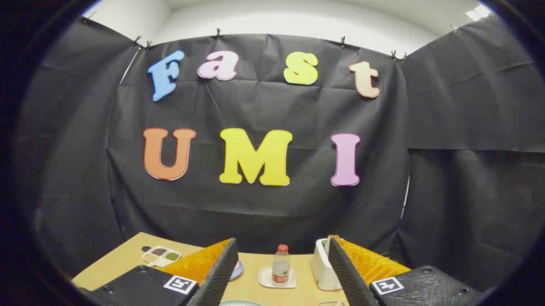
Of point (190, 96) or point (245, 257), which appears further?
point (190, 96)

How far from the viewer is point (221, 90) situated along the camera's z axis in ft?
2.886

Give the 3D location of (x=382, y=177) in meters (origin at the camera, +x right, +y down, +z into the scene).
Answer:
(0.577, 0.144, 0.836)

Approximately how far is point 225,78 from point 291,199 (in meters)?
0.790

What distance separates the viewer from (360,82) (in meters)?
0.886

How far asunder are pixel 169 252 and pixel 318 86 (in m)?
1.189

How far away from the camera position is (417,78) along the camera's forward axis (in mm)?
737

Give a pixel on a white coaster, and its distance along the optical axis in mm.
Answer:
(265, 280), 517 mm

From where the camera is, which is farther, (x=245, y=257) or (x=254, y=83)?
(x=254, y=83)

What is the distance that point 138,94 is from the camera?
85.4 cm

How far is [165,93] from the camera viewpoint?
86.7 centimetres

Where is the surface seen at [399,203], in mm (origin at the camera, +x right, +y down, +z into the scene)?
(704, 316, 807)

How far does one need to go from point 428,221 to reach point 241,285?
90.2 cm

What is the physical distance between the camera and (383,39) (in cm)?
91.3

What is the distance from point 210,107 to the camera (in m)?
0.875

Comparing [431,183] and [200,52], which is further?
[200,52]

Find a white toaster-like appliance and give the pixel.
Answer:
(323, 276)

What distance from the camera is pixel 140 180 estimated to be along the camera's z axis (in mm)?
836

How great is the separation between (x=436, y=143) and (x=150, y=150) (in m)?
1.488
